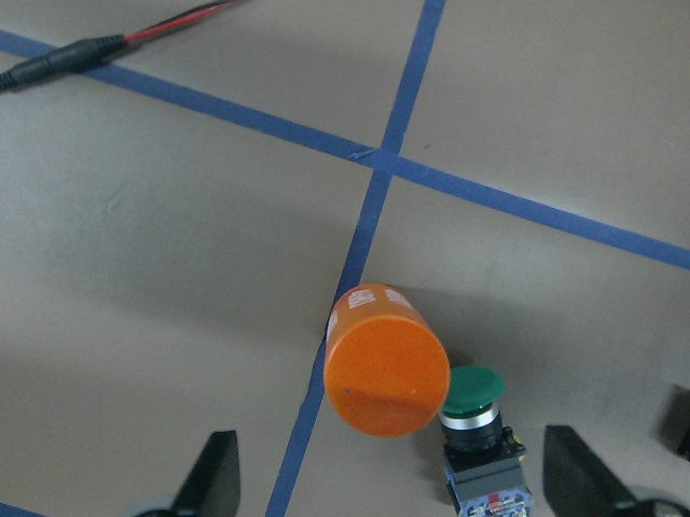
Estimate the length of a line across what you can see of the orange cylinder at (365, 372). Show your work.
True size ≈ 4.5 cm
Opposite edges: (329, 400), (428, 327)
Size in the image = √((428 - 329)² + (400 - 327)²) = 123 px
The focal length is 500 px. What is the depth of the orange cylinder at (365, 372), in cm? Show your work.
Distance from the camera = focal length · true size / size in the image = 500 · 4.5 / 123 = 18.3 cm
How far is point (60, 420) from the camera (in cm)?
26.3
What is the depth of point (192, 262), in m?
0.26
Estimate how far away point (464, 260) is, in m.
0.26
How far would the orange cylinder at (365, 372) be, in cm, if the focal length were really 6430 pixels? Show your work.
Distance from the camera = focal length · true size / size in the image = 6430 · 4.5 / 123 = 235.2 cm
